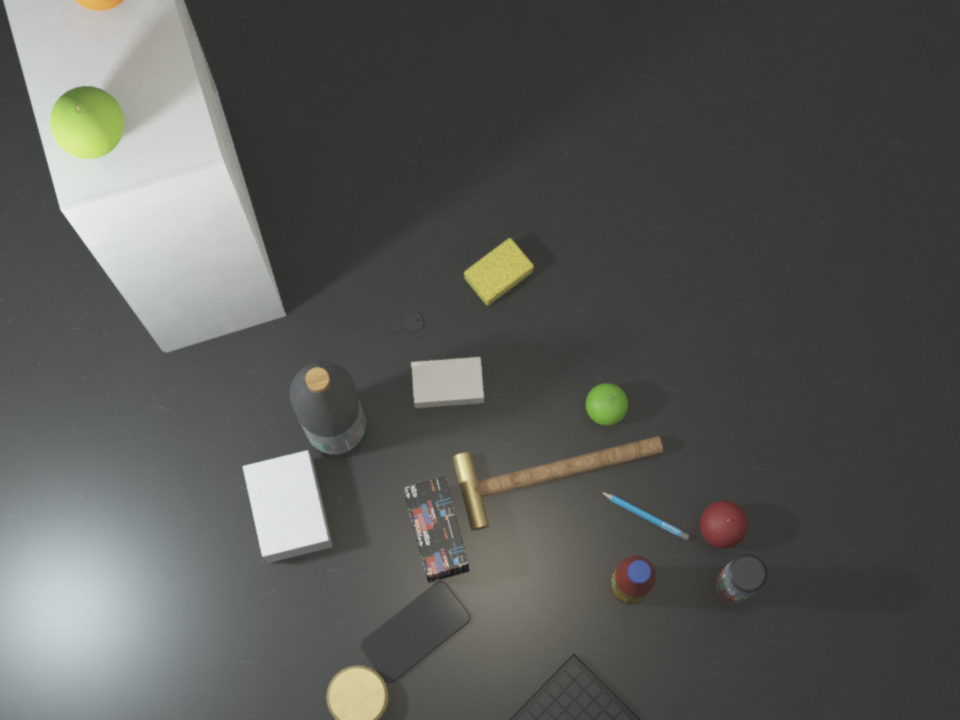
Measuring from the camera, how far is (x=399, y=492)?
2.390 m

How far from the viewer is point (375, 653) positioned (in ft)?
7.622

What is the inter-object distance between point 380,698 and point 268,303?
585 mm

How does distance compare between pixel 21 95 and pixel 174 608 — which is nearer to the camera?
pixel 174 608

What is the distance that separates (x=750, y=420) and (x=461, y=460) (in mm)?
431

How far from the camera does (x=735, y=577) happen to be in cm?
222.5

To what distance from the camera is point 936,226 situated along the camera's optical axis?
8.184 feet

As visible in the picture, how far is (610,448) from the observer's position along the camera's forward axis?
2.387 meters

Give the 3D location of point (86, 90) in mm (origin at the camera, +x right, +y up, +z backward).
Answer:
(-433, 297, -1809)

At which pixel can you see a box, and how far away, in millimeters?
(436,529), 2297 millimeters

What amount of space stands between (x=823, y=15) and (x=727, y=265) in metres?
0.445

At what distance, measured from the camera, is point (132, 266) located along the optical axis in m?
2.071

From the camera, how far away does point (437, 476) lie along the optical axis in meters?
2.396

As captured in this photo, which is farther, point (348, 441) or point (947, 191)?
point (947, 191)

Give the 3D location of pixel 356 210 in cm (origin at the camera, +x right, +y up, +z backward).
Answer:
(-18.8, 22.8, -250.0)

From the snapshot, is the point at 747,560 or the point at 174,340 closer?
the point at 747,560

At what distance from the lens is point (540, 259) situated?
2481 millimetres

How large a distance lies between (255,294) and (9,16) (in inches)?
22.23
